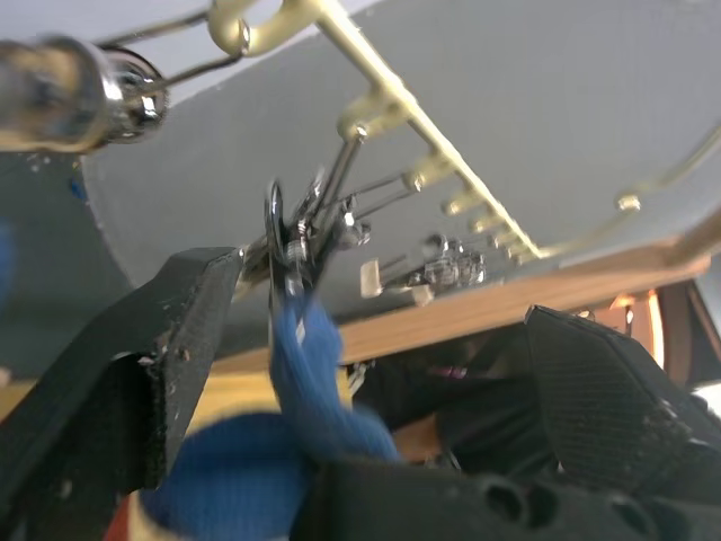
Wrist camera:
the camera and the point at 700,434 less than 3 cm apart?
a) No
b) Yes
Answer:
a
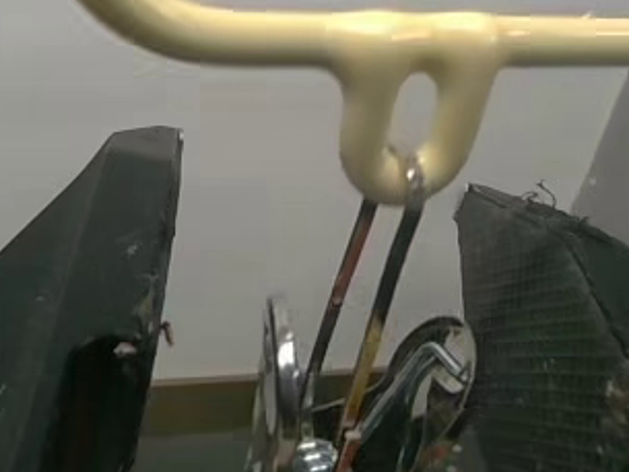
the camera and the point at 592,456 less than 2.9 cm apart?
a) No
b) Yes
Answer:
a
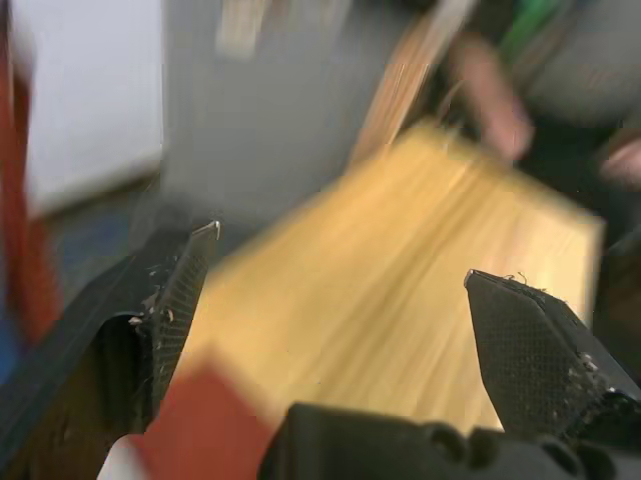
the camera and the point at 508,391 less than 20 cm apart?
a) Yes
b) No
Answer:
a
